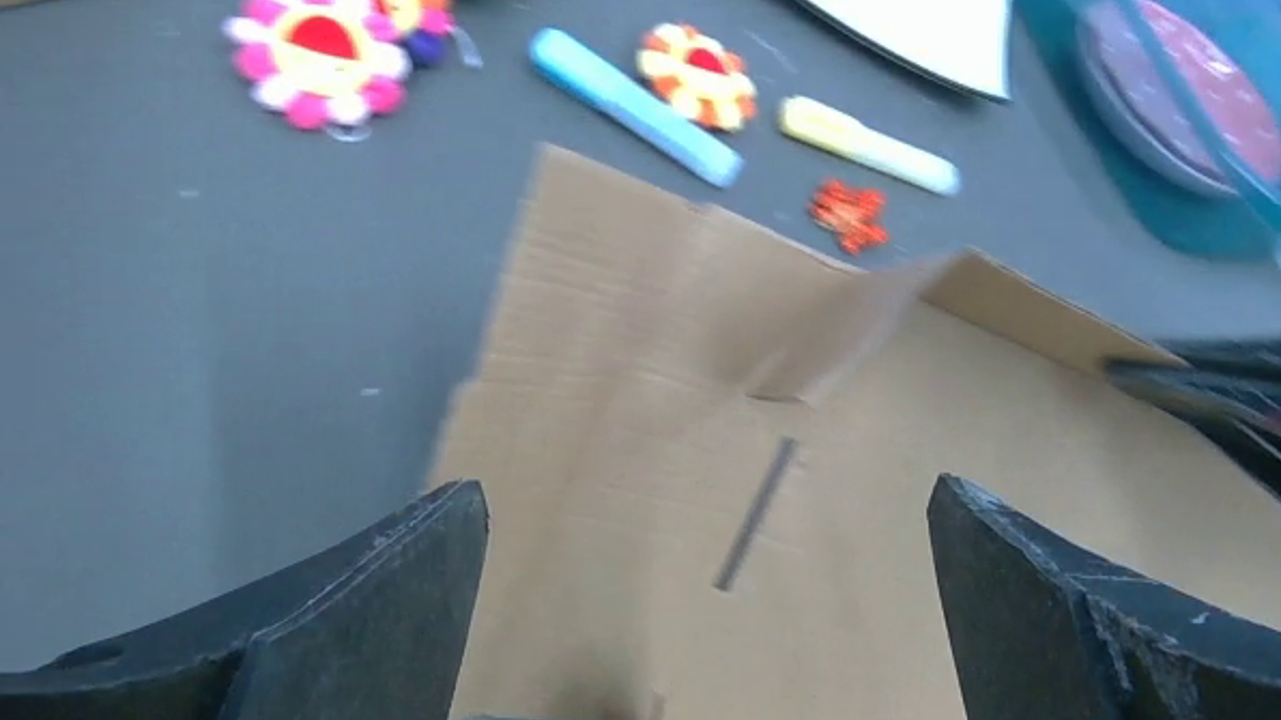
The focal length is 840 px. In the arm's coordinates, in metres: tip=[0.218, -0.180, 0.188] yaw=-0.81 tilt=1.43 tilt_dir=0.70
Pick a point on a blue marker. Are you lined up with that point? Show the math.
Blue marker: at (585, 74)
Where the gripper would land if lowered straight down: (504, 684)
Offset right in the picture ≈ -0.001 m
Offset up in the picture ≈ 0.292 m
Picture right, in the arm's axes = (cos(yaw), sin(yaw)) = (cos(-0.81), sin(-0.81)) = (0.689, -0.724)
Picture up, in the arm's axes = (-sin(yaw), cos(yaw)) = (0.724, 0.689)
Move = offset right × picture right + offset up × picture up = -0.001 × (0.689, -0.724) + 0.292 × (0.724, 0.689) = (0.211, 0.202) m
New position = tip + move = (0.218, -0.180) + (0.211, 0.202) = (0.429, 0.022) m
Distance to move = √(0.211² + 0.202²) = 0.292 m
Lined up (within 0.02 m)? 0.292 ≥ 0.02, so no
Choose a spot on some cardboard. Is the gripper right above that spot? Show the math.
Cardboard: at (667, 338)
Where the gripper would land if lowered straight down: (504, 684)
Offset right in the picture ≈ 0.016 m
Offset up in the picture ≈ 0.080 m
Picture right, in the arm's axes = (cos(yaw), sin(yaw)) = (cos(-0.81), sin(-0.81)) = (0.689, -0.724)
Picture up, in the arm's axes = (-sin(yaw), cos(yaw)) = (0.724, 0.689)
Move = offset right × picture right + offset up × picture up = 0.016 × (0.689, -0.724) + 0.080 × (0.724, 0.689) = (0.069, 0.044) m
New position = tip + move = (0.218, -0.180) + (0.069, 0.044) = (0.287, -0.136) m
Distance to move = √(0.069² + 0.044²) = 0.082 m
Lined up (within 0.02 m)? 0.082 ≥ 0.02, so no
